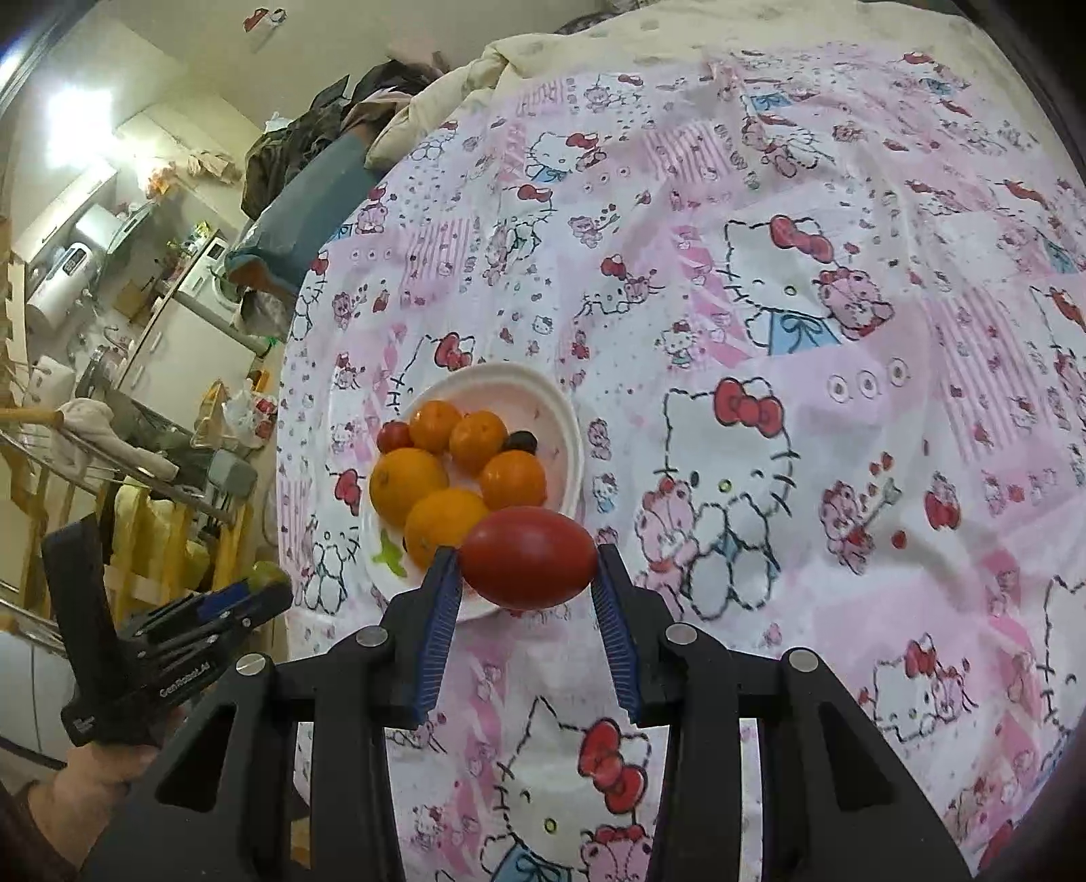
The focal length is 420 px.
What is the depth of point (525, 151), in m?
0.436
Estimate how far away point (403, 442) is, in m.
0.327
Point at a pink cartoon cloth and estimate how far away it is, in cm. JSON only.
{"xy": [797, 283], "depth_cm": 22.7}
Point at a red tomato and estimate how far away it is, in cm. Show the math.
Pixel: (526, 555)
Endpoints: (459, 558), (596, 558)
Size in pixels = 596 − 459 = 137 px
Real size ≈ 3.9 cm
Depth = focal length × real size / size in pixels = 420 × 3.9 / 137 = 12.0 cm
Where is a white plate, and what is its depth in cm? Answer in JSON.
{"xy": [522, 396], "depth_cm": 31.0}
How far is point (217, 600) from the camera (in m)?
0.205
